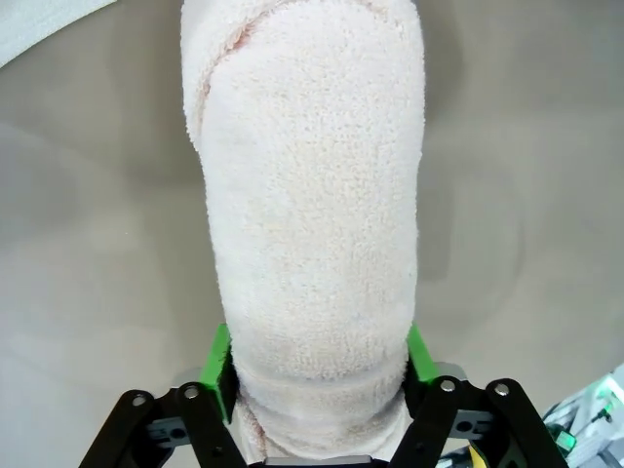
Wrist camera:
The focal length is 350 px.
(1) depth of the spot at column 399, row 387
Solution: About 11.5 centimeters.
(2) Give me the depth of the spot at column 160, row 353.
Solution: About 16.6 centimeters.
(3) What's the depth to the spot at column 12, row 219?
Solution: About 13.8 centimeters.
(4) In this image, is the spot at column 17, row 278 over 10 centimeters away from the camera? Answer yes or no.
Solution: Yes.
